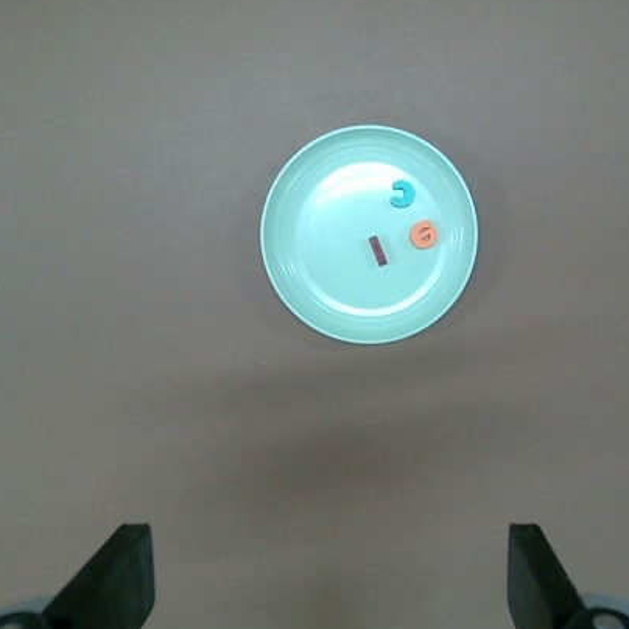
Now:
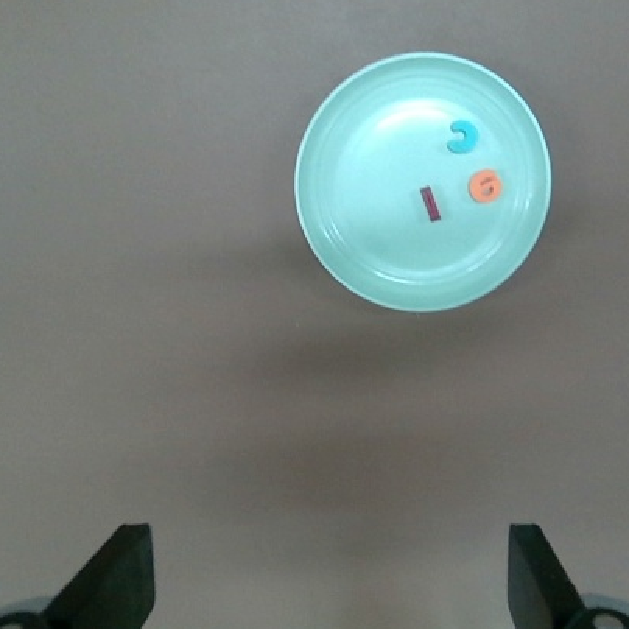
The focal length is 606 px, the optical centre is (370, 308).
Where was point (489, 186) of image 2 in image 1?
[427, 234]
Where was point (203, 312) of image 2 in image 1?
[179, 352]
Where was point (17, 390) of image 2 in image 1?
[4, 432]
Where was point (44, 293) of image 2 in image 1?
[35, 339]
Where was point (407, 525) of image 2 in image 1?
[371, 554]
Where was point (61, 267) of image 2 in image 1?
[52, 314]
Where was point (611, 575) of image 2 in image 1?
hidden
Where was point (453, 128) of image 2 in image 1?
[395, 187]
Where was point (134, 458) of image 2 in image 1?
[112, 496]
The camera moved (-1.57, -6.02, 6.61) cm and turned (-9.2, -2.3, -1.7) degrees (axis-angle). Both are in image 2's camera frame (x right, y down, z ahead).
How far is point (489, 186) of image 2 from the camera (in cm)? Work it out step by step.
Match in image 1: (427, 234)
Lens distortion: small
Corrected for the turn = (427, 234) rotated by (9.2, 2.3, 1.7) degrees = (458, 134)
Parallax in y = 134 - 186 = -52 px
Pixels from centre = 134 - 308 = -174 px
Depth = (focal length · move down - pixels from centre · move ahead) / parallax = (606 · (-6.02) - (-174) · 6.61) / (-52) = (-3648.12 - (-1150.14)) / (-52) = -2497.98 / (-52) = 48.0 cm
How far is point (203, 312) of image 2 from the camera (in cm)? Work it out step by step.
Match in image 1: (179, 352)
Lens distortion: small
Corrected for the turn = (179, 352) rotated by (9.2, 2.3, 1.7) degrees = (205, 249)
Parallax in y = 249 - 312 = -63 px
Pixels from centre = 249 - 308 = -59 px
Depth = (focal length · move down - pixels from centre · move ahead) / parallax = (606 · (-6.02) - (-59) · 6.61) / (-63) = (-3648.12 - (-389.99)) / (-63) = -3258.13 / (-63) = 51.7 cm
